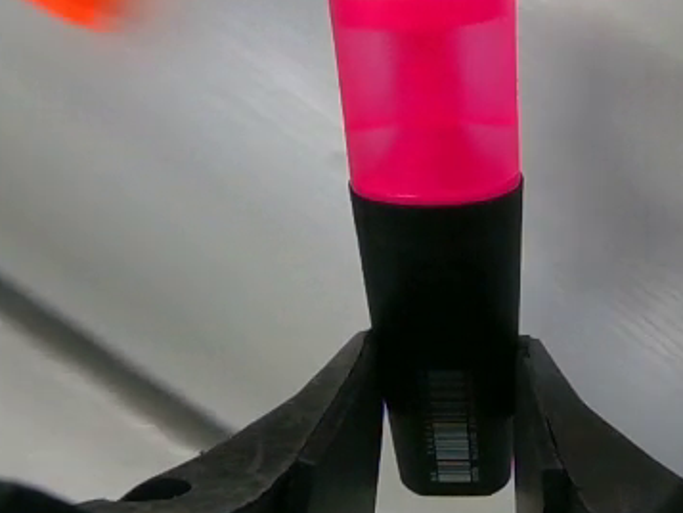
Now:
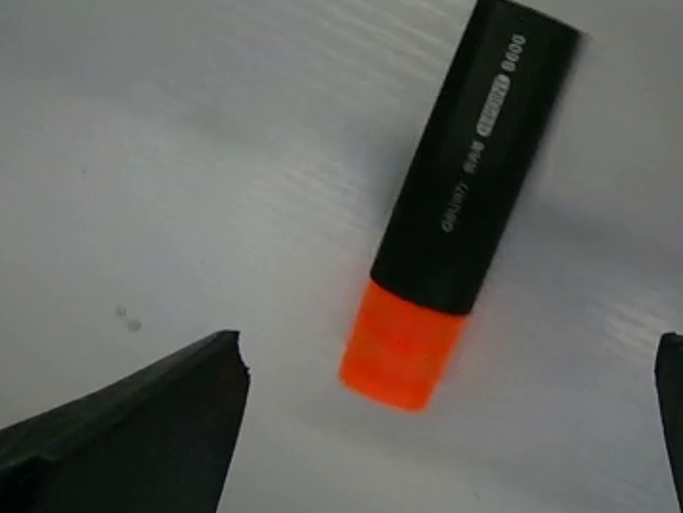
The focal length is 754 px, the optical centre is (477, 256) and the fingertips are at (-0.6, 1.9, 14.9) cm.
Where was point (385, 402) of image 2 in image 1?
[54, 10]
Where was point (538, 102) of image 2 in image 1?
out of view
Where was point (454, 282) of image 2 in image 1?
out of view
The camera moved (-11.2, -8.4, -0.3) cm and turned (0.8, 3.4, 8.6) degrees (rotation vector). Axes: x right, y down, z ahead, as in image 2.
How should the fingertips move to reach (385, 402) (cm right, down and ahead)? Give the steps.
Match in image 1: (54, 10)
Lens distortion: small
With the camera's turn undone = (54, 10) rotated by (-0.8, -3.4, -8.6) degrees = (-38, 84)
Disparity in x = -38 - 385 = -423 px
Pixels from centre = -38 - 477 = -515 px
Depth = (focal length · move right - pixels from centre · move ahead) / disparity = (754 · (-11.2) - (-515) · (-0.3)) / (-423) = (-8444.8 - 154.5) / (-423) = -8599.3 / (-423) = 20.3 cm
Right of the camera = (x - centre x) · depth / focal length = (385 - 477) · 20.3 / 754 = -2.5 cm
Down from the camera = (y - centre y) · depth / focal length = (402 - 256) · 20.3 / 754 = 3.9 cm
Offset = (right, down, depth) - fingertips = (-2.5, 3.9, 20.3) - (-0.6, 1.9, 14.9) = (-1.9, 2.0, 5.4) cm
Between the fingers? no
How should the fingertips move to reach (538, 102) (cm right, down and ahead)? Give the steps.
Match in image 1: out of view, so can't triangulate
Estimated depth ≈ 16.7 cm
Right of the camera = (x - centre x) · depth / focal length = (538 - 477) · 16.7 / 754 = 1.4 cm
Down from the camera = (y - centre y) · depth / focal length = (102 - 256) · 16.7 / 754 = -3.4 cm
Offset = (right, down, depth) - fingertips = (1.4, -3.4, 16.7) - (-0.6, 1.9, 14.9) = (2.0, -5.3, 1.8) cm
Between the fingers? no
